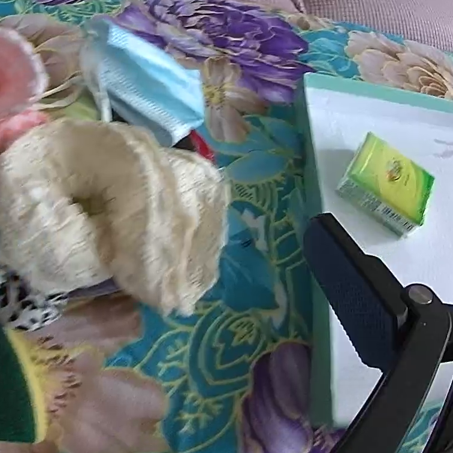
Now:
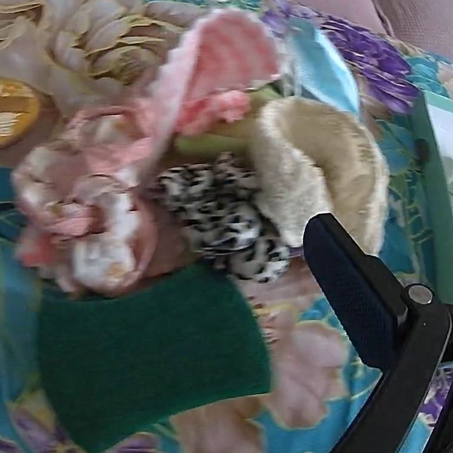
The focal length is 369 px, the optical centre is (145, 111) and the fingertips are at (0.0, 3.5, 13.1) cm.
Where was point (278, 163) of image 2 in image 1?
[10, 206]
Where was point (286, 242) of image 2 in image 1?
[36, 289]
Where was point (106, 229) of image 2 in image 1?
out of view
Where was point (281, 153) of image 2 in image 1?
[14, 193]
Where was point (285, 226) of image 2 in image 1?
[27, 274]
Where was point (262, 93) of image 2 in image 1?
[69, 110]
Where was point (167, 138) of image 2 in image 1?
out of view
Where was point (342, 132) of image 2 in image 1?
[126, 154]
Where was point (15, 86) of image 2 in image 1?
out of view
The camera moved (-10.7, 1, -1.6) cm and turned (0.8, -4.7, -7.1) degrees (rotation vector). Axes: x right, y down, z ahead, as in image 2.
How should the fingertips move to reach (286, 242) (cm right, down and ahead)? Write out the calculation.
In image 1: (36, 289)
Lens distortion: too large to triangulate
Depth ~ 15.4 cm
Right of the camera ~ 6.5 cm
Down from the camera ~ 6.0 cm
From the fingertips = (right, down, depth) - fingertips = (6.5, 6.0, 15.4) - (0.0, 3.5, 13.1) = (6.5, 2.5, 2.3) cm
Would the fingertips close on that exact spot? no
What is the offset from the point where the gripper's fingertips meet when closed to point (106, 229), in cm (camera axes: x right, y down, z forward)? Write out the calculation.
In image 1: out of view, so can't triangulate
Depth ~ 16.3 cm
Right of the camera ~ -1.8 cm
Down from the camera ~ 5.4 cm
From the fingertips = (right, down, depth) - fingertips = (-1.8, 5.4, 16.3) - (0.0, 3.5, 13.1) = (-1.8, 1.9, 3.2) cm
Would the fingertips close on that exact spot? no
